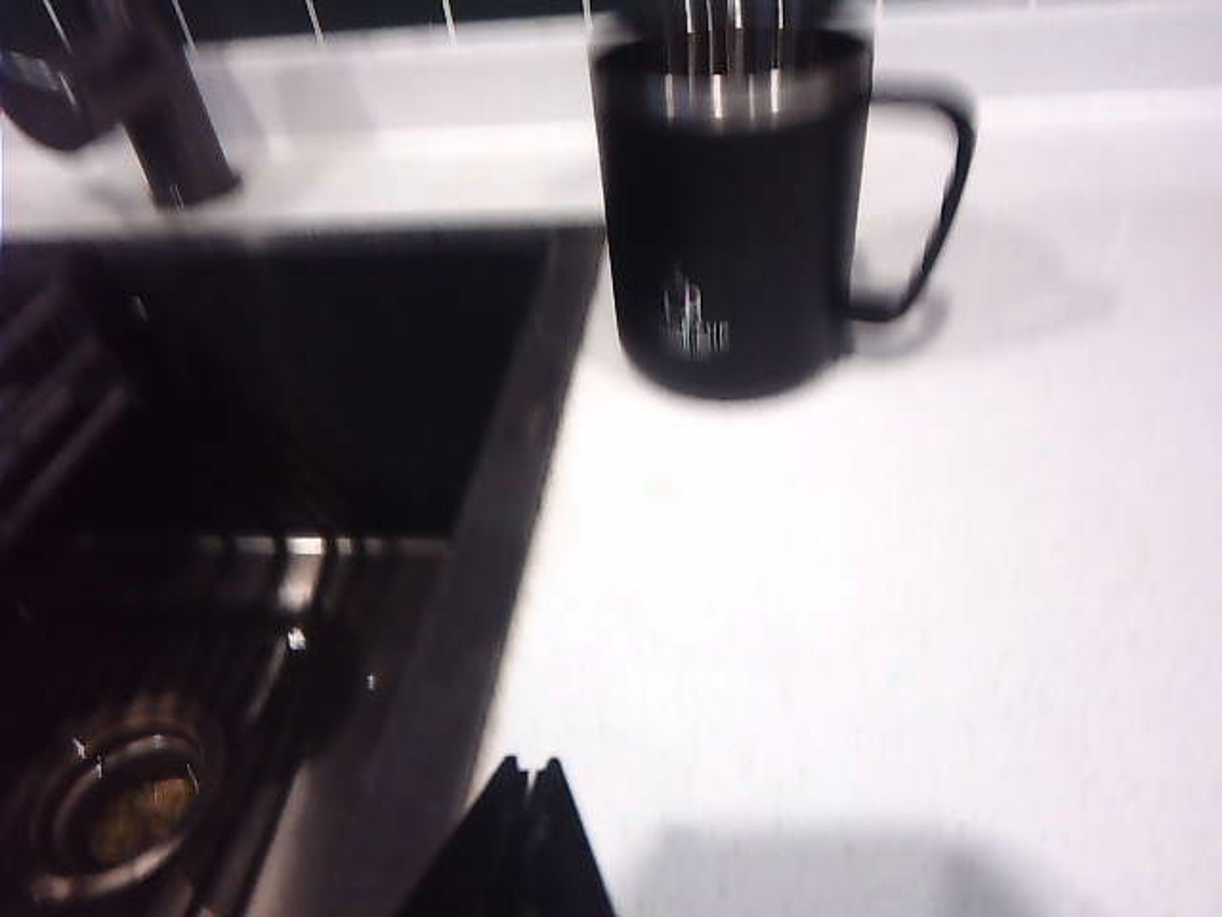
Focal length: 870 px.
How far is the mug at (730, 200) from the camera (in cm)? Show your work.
Physical size ≈ 11.0 cm
Endpoints: (604, 200), (961, 200)
Apparent size = 961 - 604 = 357 px
Depth = focal length × physical size / apparent size = 870 × 11.0 / 357 = 26.8 cm
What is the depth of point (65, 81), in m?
0.392
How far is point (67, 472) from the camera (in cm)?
43.1
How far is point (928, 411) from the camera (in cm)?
29.1
